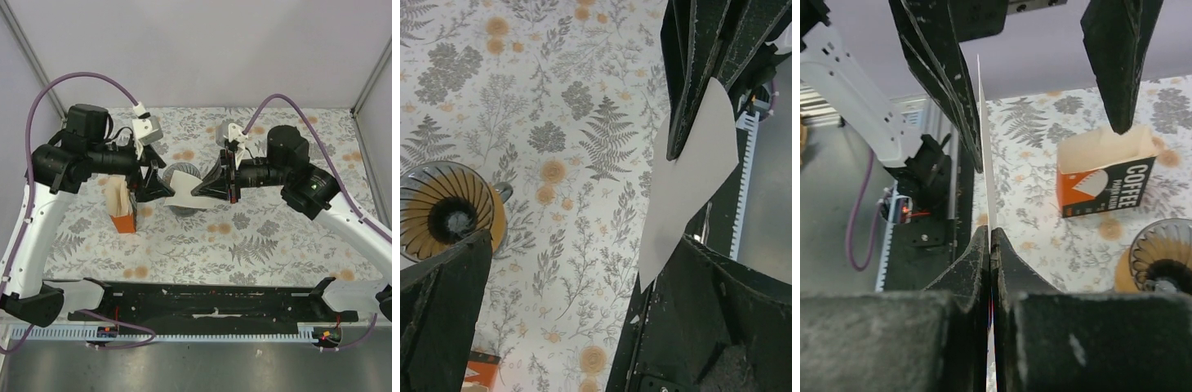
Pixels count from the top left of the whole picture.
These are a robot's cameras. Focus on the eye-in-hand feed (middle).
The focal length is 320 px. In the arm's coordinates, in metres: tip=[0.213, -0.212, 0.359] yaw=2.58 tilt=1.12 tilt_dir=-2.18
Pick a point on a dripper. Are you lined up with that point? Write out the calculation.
Dripper: pixel (438, 211)
Spot straight below the gripper: (556, 268)
Offset right in the picture ≈ -0.145 m
Offset up in the picture ≈ 0.062 m
Picture right, in the arm's axes = (cos(yaw), sin(yaw)) = (cos(2.58), sin(2.58)) = (-0.846, 0.533)
Picture up, in the arm's axes = (-sin(yaw), cos(yaw)) = (-0.533, -0.846)
Move = offset right × picture right + offset up × picture up = -0.145 × (-0.846, 0.533) + 0.062 × (-0.533, -0.846) = (0.090, -0.130) m
Target = tip + move = (0.213, -0.212) + (0.090, -0.130) = (0.303, -0.342) m
Distance to move = √(0.090² + (-0.130)²) = 0.158 m
Lined up (within 0.02 m)? 0.158 ≥ 0.02, so no
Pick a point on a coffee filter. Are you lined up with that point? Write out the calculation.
Coffee filter: pixel (687, 180)
Spot straight below the gripper: (556, 268)
Offset right in the picture ≈ 0.047 m
Offset up in the picture ≈ 0.023 m
Picture right, in the arm's axes = (cos(yaw), sin(yaw)) = (cos(2.58), sin(2.58)) = (-0.846, 0.533)
Picture up, in the arm's axes = (-sin(yaw), cos(yaw)) = (-0.533, -0.846)
Move = offset right × picture right + offset up × picture up = 0.047 × (-0.846, 0.533) + 0.023 × (-0.533, -0.846) = (-0.052, 0.006) m
Target = tip + move = (0.213, -0.212) + (-0.052, 0.006) = (0.161, -0.206) m
Distance to move = √((-0.052)² + 0.006²) = 0.052 m
Lined up (within 0.02 m)? 0.052 ≥ 0.02, so no
